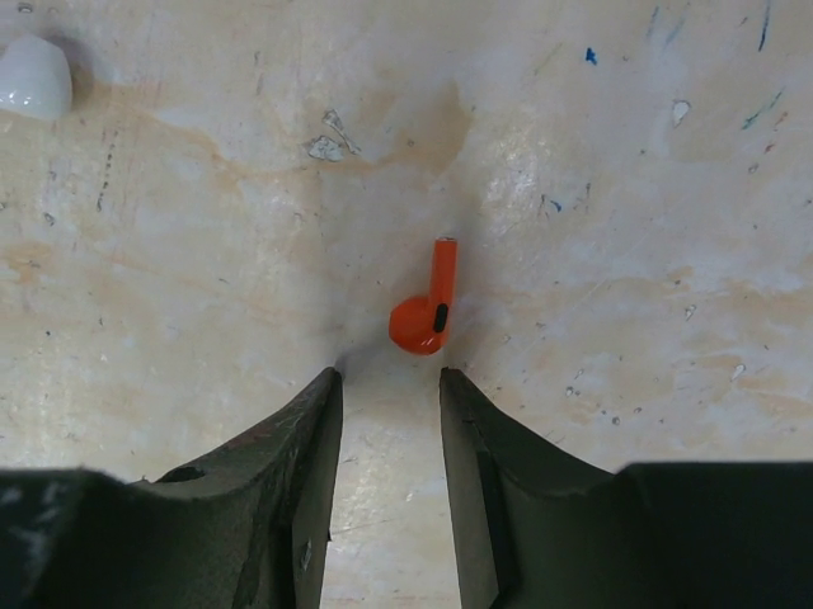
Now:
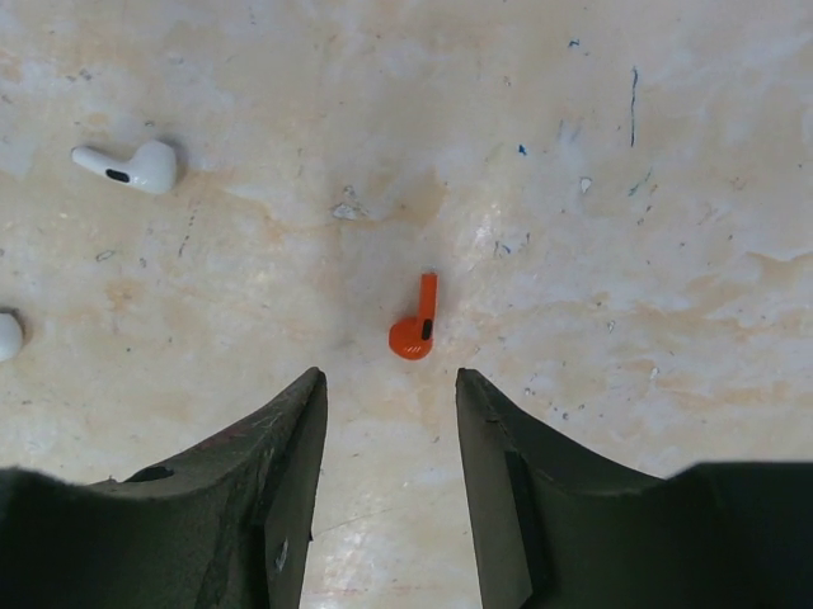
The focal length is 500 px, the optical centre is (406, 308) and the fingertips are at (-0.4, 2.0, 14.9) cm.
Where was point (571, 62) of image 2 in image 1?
out of view
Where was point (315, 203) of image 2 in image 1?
[283, 136]
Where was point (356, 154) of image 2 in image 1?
[340, 60]
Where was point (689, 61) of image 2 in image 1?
out of view
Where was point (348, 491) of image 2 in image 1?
[340, 500]
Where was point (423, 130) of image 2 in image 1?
[441, 22]
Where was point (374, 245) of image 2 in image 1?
[369, 198]
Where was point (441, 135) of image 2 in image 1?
[468, 30]
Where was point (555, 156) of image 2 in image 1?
[640, 67]
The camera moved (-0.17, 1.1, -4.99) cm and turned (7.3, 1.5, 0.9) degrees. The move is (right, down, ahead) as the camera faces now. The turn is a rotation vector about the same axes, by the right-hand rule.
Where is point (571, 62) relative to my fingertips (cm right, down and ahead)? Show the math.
Match in image 1: out of view, so can't triangulate
Estimated depth ~ 15.9 cm
Right of the camera = (x - centre x) * depth / focal length = (571 - 406) * 15.9 / 500 = 5.2 cm
Down from the camera = (y - centre y) * depth / focal length = (62 - 308) * 15.9 / 500 = -7.8 cm
Offset = (right, down, depth) - fingertips = (5.2, -7.8, 15.9) - (-0.4, 2.0, 14.9) = (5.6, -9.8, 1.0) cm
Between the fingers? no
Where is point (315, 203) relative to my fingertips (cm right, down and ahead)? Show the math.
Match in image 1: (283, 136)
Lens distortion: small
Without the rotation = (283, 136) rotated by (-7.3, -1.5, -0.9) degrees = (271, 206)
Parallax in x = 271 - 315 = -44 px
Pixels from centre = 271 - 406 = -135 px
Depth = (focal length * move right - pixels from centre * move ahead) / parallax = (500 * (-0.17) - (-135) * (-4.99)) / (-44) = (-85 - 673.65) / (-44) = -758.65 / (-44) = 17.2 cm
Right of the camera = (x - centre x) * depth / focal length = (315 - 406) * 17.2 / 500 = -3.1 cm
Down from the camera = (y - centre y) * depth / focal length = (203 - 308) * 17.2 / 500 = -3.6 cm
Offset = (right, down, depth) - fingertips = (-3.1, -3.6, 17.2) - (-0.4, 2.0, 14.9) = (-2.7, -5.6, 2.3) cm
Between the fingers? no
